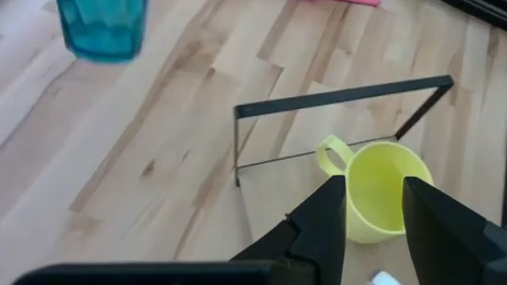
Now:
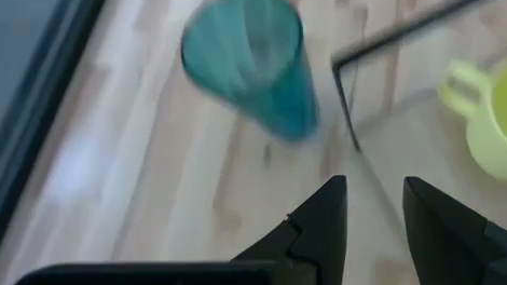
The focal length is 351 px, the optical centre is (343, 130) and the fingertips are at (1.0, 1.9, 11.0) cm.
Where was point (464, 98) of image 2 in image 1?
[334, 165]
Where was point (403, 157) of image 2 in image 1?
[275, 200]
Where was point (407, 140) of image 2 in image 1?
[281, 188]
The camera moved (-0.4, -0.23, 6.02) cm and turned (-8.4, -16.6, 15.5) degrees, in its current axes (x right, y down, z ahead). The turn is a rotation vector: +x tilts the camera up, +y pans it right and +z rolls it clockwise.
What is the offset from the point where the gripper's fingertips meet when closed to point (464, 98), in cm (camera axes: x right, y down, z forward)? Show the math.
Match in image 1: (334, 165)
Lens distortion: small
Without the rotation = (334, 165) rotated by (8.4, 16.6, -15.5) degrees = (440, 101)
Parallax in x = 440 − 464 = -24 px
Pixels from centre = 440 − 343 = 97 px
Depth = (focal length × move right − pixels from centre × move ahead) / parallax = (351 × (-0.4) − 97 × 6.02) / (-24) = (-140.4 − 583.94) / (-24) = -724.34 / (-24) = 30.2 cm
Right of the camera = (x − centre x) × depth / focal length = (464 − 343) × 30.2 / 351 = 10.4 cm
Down from the camera = (y − centre y) × depth / focal length = (98 − 130) × 30.2 / 351 = -2.8 cm
Offset = (right, down, depth) − fingertips = (10.4, -2.8, 30.2) − (1.0, 1.9, 11.0) = (9.4, -4.7, 19.2) cm
Between the fingers? no
